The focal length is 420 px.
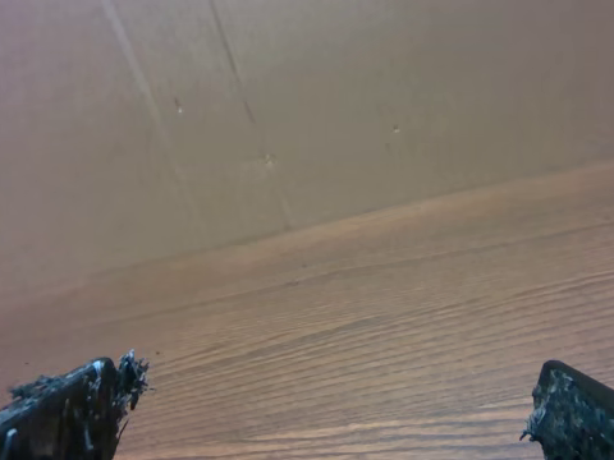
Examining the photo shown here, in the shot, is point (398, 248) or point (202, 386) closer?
point (202, 386)

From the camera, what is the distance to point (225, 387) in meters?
0.38

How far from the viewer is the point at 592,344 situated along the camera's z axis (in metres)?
0.29

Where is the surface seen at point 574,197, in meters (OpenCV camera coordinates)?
(0.320, -0.039, 0.472)

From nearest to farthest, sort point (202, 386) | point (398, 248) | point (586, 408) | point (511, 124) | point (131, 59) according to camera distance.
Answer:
point (586, 408)
point (202, 386)
point (398, 248)
point (511, 124)
point (131, 59)

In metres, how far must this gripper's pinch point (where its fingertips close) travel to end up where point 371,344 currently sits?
0.29

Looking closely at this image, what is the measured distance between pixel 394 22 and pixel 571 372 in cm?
52.4

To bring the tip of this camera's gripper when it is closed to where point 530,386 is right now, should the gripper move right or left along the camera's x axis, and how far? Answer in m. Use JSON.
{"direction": "right", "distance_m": 0.149}

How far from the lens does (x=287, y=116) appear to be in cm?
58.8

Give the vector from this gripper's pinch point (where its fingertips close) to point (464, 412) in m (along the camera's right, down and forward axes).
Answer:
(0.103, 0.092, 0.185)

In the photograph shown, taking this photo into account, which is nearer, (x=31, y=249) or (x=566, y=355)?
(x=566, y=355)

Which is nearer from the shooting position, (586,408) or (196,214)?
(586,408)

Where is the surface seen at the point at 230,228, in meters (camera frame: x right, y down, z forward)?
(-0.120, -0.003, 0.676)

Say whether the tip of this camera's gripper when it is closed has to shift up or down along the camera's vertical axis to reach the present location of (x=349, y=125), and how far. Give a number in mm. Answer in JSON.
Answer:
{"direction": "up", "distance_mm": 180}

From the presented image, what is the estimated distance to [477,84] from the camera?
529mm

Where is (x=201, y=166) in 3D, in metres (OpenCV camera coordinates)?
(-0.158, -0.096, 0.639)

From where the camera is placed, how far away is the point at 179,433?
1.162 ft

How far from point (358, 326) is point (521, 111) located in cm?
37.1

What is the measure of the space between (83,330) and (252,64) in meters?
0.43

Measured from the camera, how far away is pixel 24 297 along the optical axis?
0.77 m

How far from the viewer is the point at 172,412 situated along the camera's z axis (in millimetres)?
381

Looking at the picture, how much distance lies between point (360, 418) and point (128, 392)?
0.806 ft

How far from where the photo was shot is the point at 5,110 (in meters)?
0.65

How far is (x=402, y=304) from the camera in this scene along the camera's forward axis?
1.333ft

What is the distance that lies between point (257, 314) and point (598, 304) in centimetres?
33.2

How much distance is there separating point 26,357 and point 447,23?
0.69 m

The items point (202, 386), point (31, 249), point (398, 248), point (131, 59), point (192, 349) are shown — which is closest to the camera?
point (202, 386)
